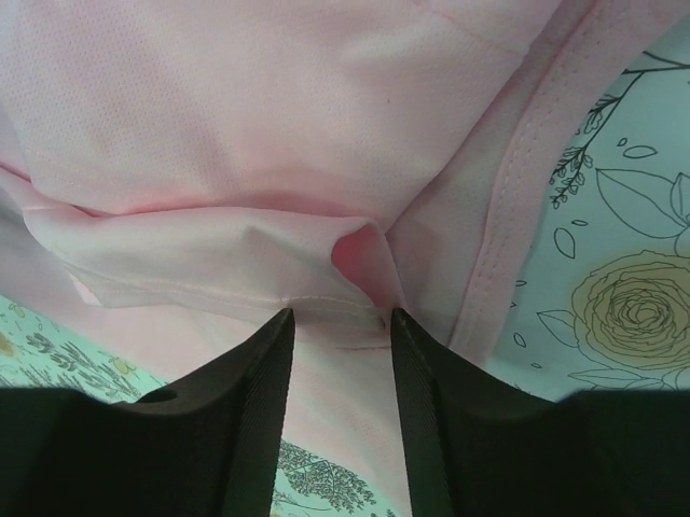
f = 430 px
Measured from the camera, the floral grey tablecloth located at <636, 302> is 11.7 centimeters away.
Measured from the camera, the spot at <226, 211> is 13.8 centimeters away.
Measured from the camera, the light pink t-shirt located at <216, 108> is 13.3 centimeters away.
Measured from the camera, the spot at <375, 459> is 19.2 centimeters away.
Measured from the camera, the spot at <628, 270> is 11.5 centimeters away.
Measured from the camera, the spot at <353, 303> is 14.3 centimeters away.
